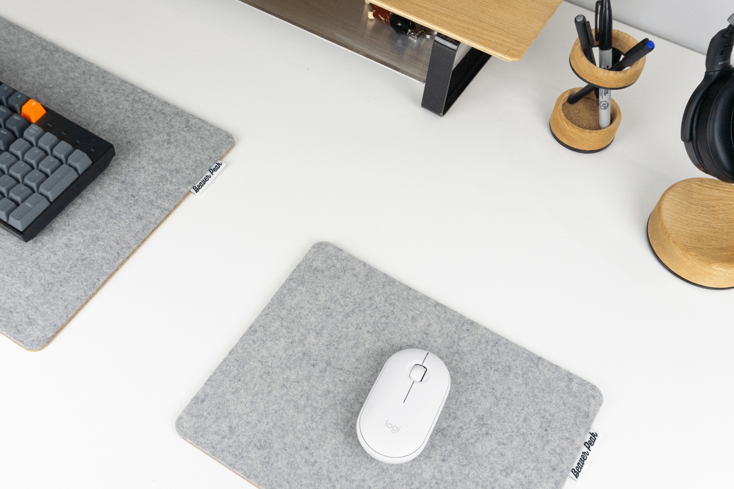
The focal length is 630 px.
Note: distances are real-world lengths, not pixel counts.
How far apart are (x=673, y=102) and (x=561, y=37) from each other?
15cm

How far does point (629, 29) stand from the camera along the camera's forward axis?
774 mm

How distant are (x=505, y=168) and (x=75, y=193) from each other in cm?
42

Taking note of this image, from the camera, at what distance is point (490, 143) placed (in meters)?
0.68

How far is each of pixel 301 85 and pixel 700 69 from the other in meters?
0.46

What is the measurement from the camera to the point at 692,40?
75cm

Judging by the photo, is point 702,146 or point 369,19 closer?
point 702,146

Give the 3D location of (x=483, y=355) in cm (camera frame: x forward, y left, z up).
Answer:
(54, -10, -9)

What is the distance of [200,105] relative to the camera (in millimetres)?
682

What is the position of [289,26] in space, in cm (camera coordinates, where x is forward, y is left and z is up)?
(76, 9, 26)

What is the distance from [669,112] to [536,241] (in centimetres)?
24

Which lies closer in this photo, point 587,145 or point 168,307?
point 168,307

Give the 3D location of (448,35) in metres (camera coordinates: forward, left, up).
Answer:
(0.58, -0.07, 0.19)

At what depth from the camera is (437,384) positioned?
0.49 m

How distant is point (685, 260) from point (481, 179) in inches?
7.9

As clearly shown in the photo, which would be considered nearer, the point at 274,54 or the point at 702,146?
the point at 702,146

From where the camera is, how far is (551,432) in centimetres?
51

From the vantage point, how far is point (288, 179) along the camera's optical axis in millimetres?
638

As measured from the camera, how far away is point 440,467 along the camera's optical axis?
494 mm

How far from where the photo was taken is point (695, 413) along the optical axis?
1.74 feet

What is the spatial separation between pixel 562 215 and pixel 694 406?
206 millimetres
